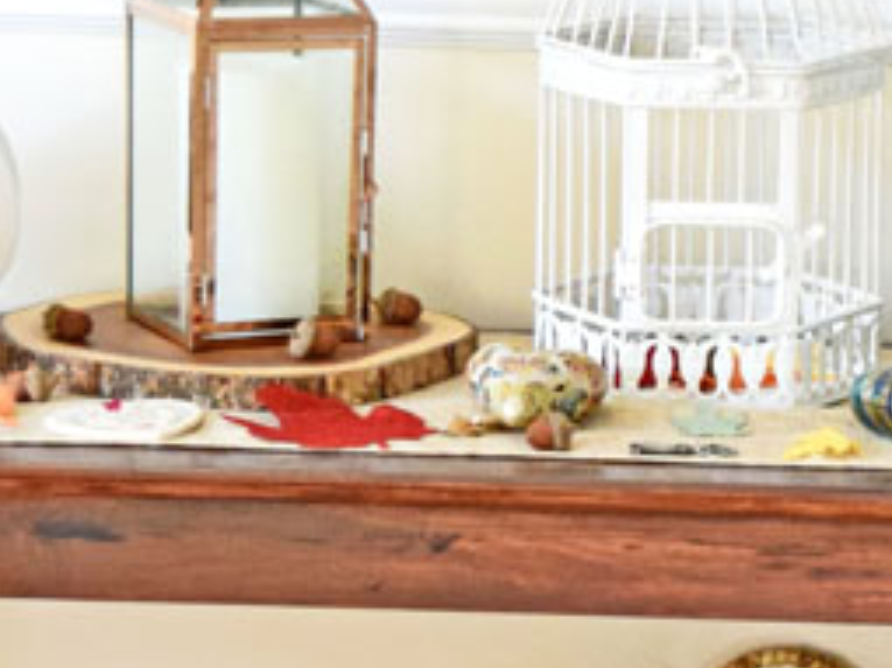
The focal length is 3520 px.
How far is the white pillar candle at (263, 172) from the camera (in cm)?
207.8
